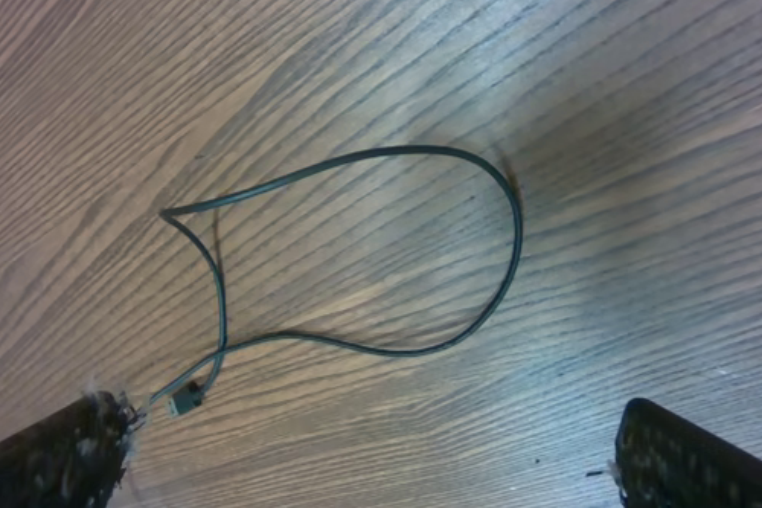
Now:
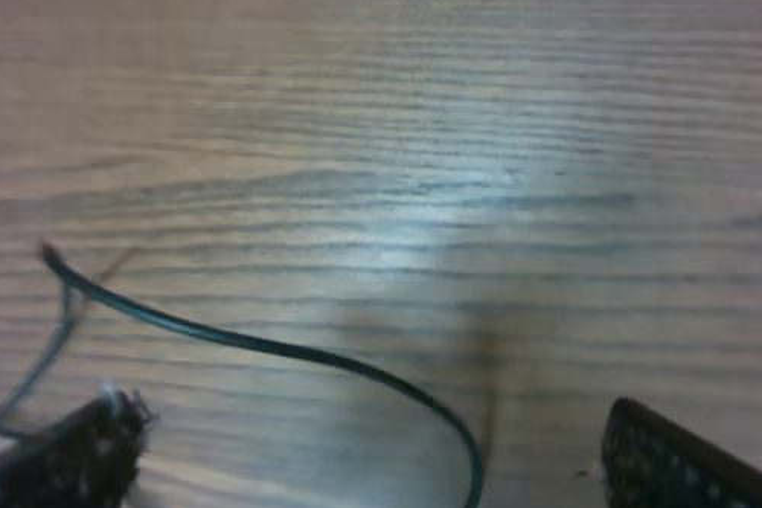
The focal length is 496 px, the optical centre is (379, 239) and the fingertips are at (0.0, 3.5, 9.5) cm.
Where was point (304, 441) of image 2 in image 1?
[393, 238]
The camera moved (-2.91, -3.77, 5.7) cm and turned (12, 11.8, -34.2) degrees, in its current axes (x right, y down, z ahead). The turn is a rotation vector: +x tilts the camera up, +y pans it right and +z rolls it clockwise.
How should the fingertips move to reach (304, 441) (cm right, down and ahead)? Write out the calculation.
Same point in image 1: (393, 238)
Lens distortion: small
With the camera's turn undone = (393, 238) rotated by (-12, -11.8, 34.2) degrees = (262, 316)
Parallax in y = 316 − 441 = -125 px
Pixels from centre = 316 − 239 = 77 px
Depth = (focal length × move down − pixels from centre × move ahead) ÷ parallax = (496 × (-3.77) − 77 × 5.7) ÷ (-125) = (-1869.92 − 438.9) ÷ (-125) = -2308.82 ÷ (-125) = 18.5 cm
Right of the camera = (x − centre x) × depth ÷ focal length = (304 − 379) × 18.5 ÷ 496 = -2.8 cm
Down from the camera = (y − centre y) × depth ÷ focal length = (441 − 239) × 18.5 ÷ 496 = 7.5 cm
Offset = (right, down, depth) − fingertips = (-2.8, 7.5, 18.5) − (0.0, 3.5, 9.5) = (-2.8, 4.0, 9.0) cm
Between the fingers? no
